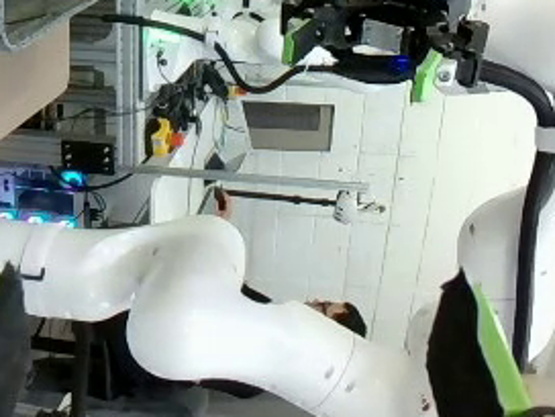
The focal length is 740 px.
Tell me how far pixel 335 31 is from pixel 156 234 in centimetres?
40.2

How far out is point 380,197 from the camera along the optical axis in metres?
3.71

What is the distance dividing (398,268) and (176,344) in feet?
10.45

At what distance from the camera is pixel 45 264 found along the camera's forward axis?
81.6 centimetres

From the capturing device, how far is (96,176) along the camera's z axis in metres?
2.14

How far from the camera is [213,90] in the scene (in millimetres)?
2473

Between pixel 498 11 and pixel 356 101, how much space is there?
2.91m

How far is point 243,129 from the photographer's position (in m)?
2.88

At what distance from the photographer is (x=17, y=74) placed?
0.76 meters

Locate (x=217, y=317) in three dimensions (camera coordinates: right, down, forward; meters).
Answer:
(-0.061, 0.115, 0.772)

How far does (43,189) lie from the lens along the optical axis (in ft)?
8.08

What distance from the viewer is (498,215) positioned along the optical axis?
2.361 feet

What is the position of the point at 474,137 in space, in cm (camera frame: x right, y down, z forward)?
(96.7, -32.5, 354.1)

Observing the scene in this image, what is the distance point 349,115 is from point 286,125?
0.76 m

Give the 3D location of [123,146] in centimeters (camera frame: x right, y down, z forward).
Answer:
(-40.7, -16.2, 193.5)

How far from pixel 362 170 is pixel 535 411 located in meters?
3.58

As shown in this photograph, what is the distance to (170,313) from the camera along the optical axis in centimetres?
76.1

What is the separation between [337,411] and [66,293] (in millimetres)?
331
